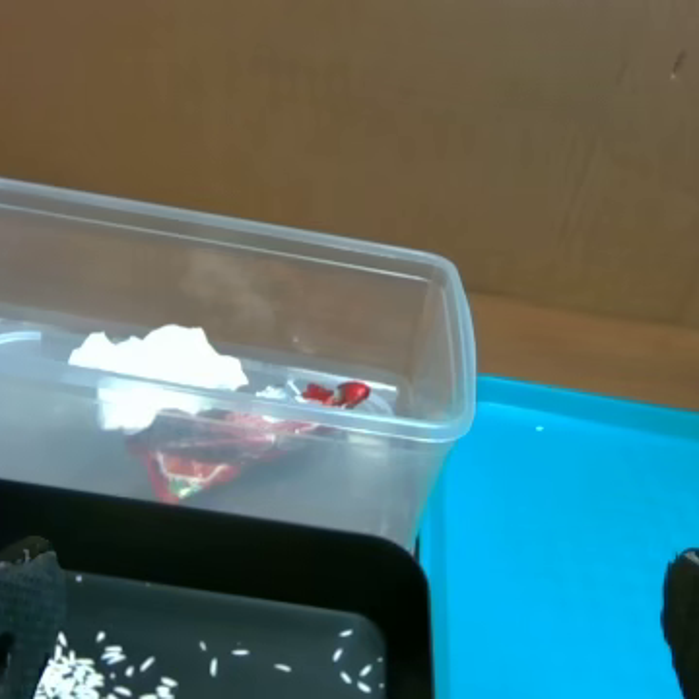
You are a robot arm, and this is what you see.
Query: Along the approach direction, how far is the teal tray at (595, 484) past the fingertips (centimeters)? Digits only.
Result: 24.4
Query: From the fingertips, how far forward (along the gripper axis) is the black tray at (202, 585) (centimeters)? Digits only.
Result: 13.2
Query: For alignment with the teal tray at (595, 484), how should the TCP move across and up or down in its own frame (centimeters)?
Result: right 14.1 and down 17.4
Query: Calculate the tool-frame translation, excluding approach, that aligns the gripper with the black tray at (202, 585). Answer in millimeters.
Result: left 72 and down 142
